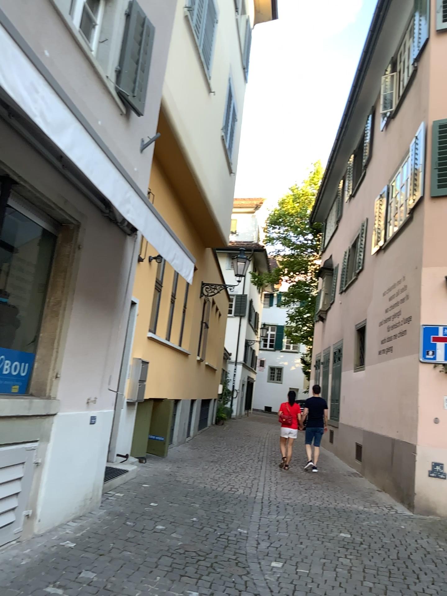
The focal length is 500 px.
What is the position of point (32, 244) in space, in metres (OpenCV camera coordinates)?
(-1.79, -0.44, 4.67)

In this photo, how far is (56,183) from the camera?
4.07 meters

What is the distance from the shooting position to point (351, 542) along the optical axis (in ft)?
16.3

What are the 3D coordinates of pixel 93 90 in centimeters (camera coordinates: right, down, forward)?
(-113, -175, 432)

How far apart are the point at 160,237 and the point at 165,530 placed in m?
2.72

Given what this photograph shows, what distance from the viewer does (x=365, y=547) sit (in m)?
4.88

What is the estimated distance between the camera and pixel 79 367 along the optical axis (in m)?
4.57

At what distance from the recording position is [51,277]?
4.34m

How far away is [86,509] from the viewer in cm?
485

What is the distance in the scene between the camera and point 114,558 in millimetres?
3768

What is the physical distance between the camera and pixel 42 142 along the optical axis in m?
3.67

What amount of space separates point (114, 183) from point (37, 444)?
2223 mm

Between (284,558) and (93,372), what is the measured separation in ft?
7.98

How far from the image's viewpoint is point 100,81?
4496 mm

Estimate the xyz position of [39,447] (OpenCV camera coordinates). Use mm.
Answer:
(-1455, 1236, 3938)
